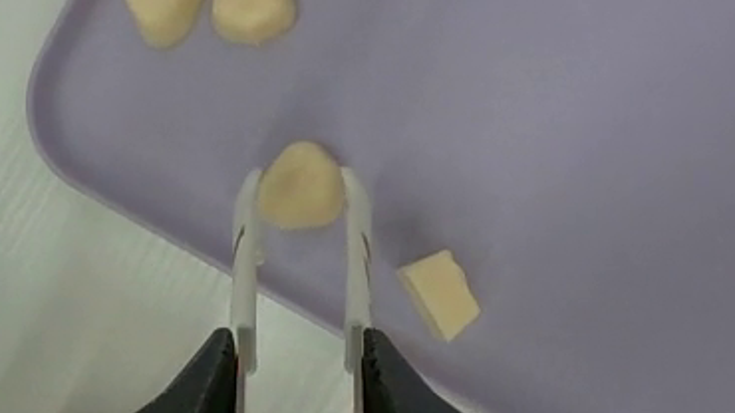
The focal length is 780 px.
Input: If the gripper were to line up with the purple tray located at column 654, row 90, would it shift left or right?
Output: Right
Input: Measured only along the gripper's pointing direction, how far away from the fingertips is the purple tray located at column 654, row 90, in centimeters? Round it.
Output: About 13 centimeters
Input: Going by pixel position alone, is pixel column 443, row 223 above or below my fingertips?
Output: Above
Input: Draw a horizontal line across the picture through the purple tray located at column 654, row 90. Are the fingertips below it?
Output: Yes
